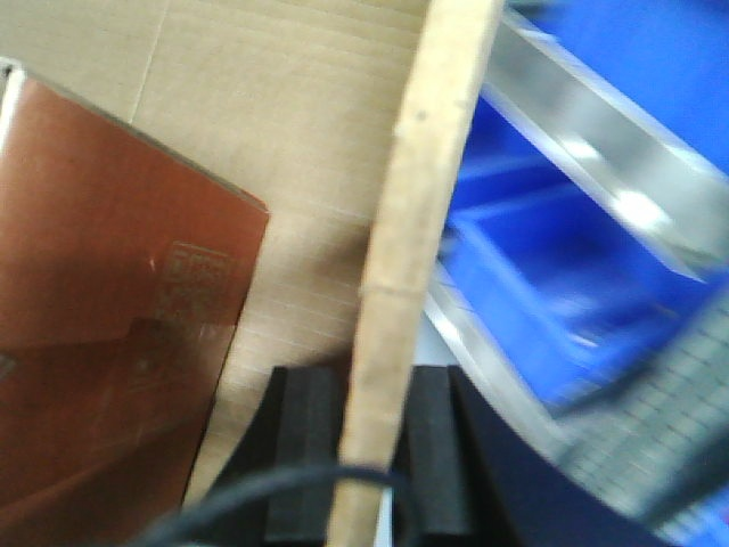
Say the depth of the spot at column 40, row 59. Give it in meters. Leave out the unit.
0.295

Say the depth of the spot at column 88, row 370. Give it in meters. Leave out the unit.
0.165

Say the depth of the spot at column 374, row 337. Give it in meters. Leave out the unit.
0.081

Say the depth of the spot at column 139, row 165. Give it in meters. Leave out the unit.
0.158

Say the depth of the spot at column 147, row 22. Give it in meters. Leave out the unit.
0.292

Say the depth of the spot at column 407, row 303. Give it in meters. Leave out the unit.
0.080

